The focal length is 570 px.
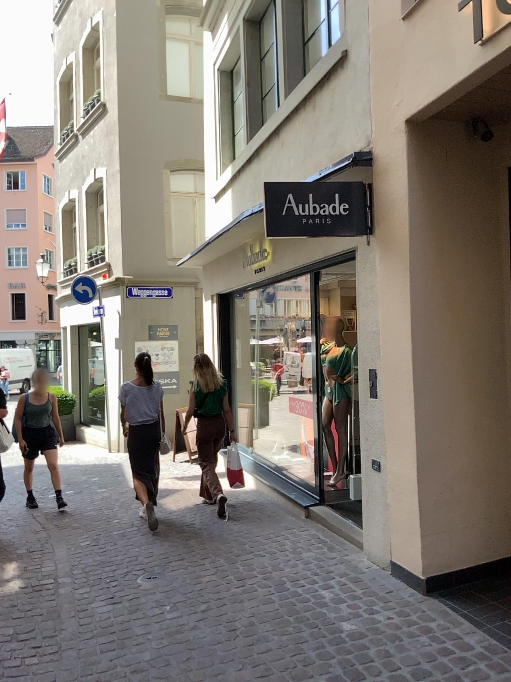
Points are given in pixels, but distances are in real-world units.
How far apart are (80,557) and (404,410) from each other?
109 inches

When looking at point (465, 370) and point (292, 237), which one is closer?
point (465, 370)

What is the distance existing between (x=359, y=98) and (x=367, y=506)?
2.90 meters

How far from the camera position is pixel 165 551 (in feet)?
14.8

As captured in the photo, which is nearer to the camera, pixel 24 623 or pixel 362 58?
pixel 24 623

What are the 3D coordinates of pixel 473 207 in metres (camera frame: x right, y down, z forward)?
(1.39, -0.84, 3.61)

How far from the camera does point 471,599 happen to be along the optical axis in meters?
3.24

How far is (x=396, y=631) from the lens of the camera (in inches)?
116

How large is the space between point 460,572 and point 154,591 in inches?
77.4

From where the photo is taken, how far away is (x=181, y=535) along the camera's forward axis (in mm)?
4887

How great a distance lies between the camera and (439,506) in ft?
11.5

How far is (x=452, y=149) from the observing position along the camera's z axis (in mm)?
3568

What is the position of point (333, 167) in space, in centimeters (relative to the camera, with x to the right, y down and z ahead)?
(52, -118, 390)

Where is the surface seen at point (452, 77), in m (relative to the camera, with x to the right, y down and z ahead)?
(1.01, -1.35, 2.93)

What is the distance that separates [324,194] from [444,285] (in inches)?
39.8

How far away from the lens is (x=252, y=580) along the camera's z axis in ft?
12.4

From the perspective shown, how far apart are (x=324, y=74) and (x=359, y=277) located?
5.16 feet

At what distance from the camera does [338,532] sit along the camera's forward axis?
459 centimetres

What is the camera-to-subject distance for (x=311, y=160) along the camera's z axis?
434 centimetres

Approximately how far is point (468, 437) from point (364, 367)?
0.82 m
